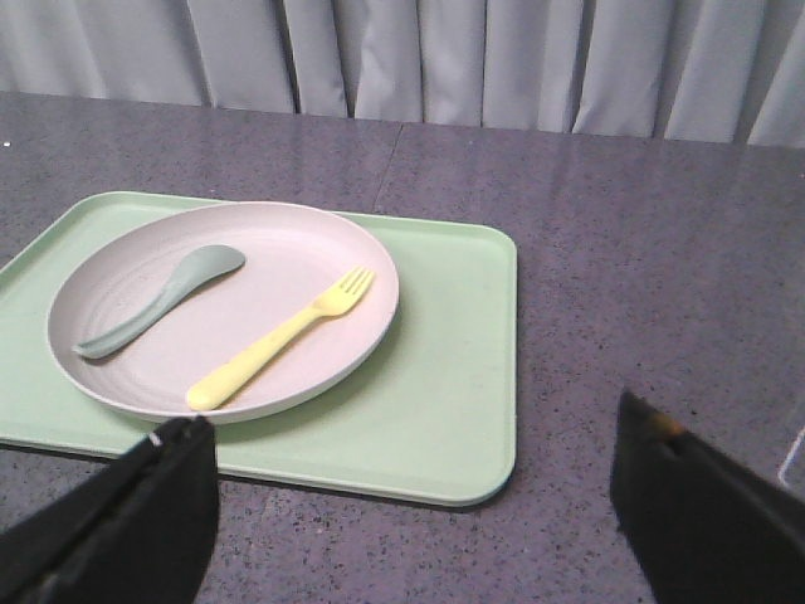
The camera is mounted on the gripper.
**Nudging the utensil at column 205, row 263 sideways with fingers on its left side in the camera's view: toward the gripper or away from the gripper? Return JSON.**
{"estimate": "toward the gripper"}

**If the gripper moved sideways into the fork at column 336, row 301, which side of the gripper, right or left, would lead into the contact, as the camera sees it? Return JSON.**
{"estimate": "left"}

**Scanning the photo from the right edge inward, does the utensil at column 205, row 263 show up later than the fork at column 336, row 301? Return JSON.**
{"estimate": "yes"}

